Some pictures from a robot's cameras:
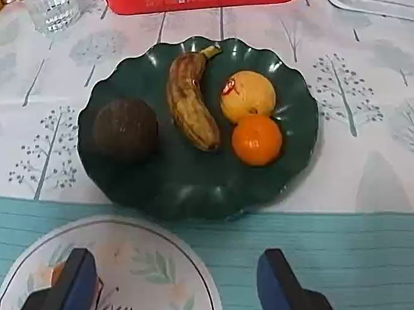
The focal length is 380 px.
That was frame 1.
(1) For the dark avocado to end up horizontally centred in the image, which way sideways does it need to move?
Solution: right
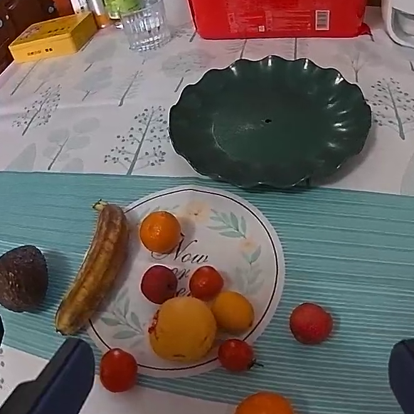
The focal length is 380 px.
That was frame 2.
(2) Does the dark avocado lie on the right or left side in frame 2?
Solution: left
